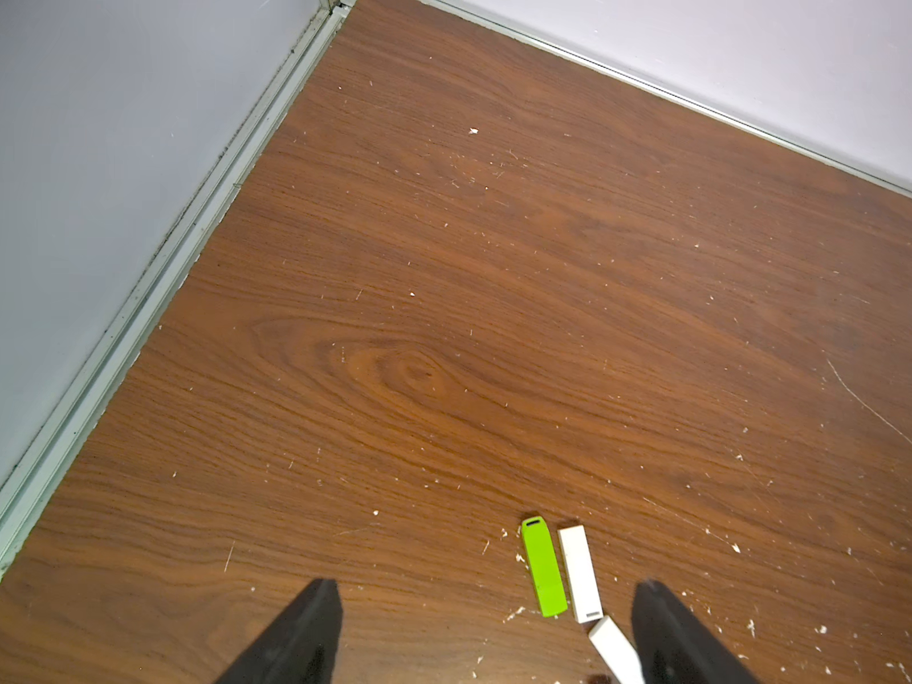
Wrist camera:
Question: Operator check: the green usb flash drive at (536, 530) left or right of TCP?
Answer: right

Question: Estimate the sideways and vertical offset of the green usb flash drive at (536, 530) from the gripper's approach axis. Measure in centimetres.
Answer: right: 3.3; down: 12.8

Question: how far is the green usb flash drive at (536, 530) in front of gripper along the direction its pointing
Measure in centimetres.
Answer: 12.3

